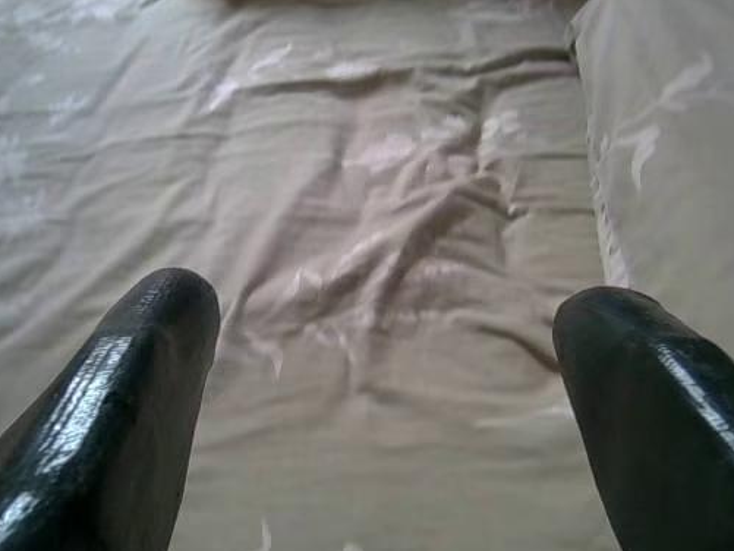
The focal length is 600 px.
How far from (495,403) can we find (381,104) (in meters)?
0.367

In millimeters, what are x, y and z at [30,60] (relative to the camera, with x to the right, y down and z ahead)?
(-441, -281, 746)

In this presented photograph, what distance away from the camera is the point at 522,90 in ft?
2.111

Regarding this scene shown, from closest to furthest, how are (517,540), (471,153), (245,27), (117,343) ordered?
(117,343) < (517,540) < (471,153) < (245,27)

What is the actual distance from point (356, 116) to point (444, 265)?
228mm

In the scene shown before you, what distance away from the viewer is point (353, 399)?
1.385ft

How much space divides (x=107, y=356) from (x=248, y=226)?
478 mm

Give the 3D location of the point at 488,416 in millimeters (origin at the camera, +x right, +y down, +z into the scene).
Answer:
(83, 98, 408)

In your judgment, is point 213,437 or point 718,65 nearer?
point 213,437

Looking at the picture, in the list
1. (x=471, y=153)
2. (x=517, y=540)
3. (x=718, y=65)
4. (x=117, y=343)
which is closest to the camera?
(x=117, y=343)

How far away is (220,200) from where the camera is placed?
0.563 meters

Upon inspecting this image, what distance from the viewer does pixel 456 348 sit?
1.461 feet

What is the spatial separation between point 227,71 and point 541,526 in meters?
0.593

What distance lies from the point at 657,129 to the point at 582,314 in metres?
0.410

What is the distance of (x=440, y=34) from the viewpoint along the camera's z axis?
2.356 ft

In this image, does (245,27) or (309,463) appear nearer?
(309,463)

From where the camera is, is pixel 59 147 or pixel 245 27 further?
pixel 245 27

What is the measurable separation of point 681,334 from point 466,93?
0.610 m

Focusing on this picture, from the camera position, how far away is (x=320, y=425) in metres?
0.411

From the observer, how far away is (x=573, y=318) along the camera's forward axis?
3.84 inches

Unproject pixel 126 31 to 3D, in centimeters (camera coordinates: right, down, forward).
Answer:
(-32.2, -32.7, 77.2)

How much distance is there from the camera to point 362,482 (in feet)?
1.261

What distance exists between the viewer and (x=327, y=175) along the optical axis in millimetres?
579
